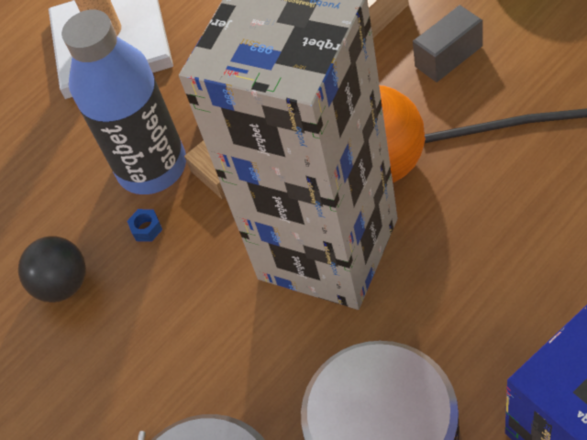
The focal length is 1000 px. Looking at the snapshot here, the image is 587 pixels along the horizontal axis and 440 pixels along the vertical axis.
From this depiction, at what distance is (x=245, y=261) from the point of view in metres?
0.646

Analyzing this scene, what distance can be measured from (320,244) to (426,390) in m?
0.098

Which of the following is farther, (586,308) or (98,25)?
(98,25)

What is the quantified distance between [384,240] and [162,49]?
23.4 cm

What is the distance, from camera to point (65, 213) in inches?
27.20

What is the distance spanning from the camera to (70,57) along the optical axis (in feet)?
2.461

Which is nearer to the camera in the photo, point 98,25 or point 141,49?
point 98,25

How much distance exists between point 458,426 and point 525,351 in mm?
71

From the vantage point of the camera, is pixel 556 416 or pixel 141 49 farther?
pixel 141 49

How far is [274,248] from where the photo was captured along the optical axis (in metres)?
0.589

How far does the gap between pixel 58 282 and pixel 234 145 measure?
0.183 metres

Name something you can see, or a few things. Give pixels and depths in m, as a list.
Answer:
- nut (139, 220): 0.672 m
- bottle (122, 104): 0.610 m
- box (298, 139): 0.477 m
- ball (51, 269): 0.620 m

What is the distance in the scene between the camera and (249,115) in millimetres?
476

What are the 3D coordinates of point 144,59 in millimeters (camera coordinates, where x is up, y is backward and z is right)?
(100, -621, -93)

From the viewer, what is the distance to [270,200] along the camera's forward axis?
1.772 ft

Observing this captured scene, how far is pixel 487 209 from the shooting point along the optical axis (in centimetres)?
63.9

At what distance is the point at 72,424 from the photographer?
60.4 cm

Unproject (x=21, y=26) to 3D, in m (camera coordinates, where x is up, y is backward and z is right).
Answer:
(0.156, -0.799, -0.218)
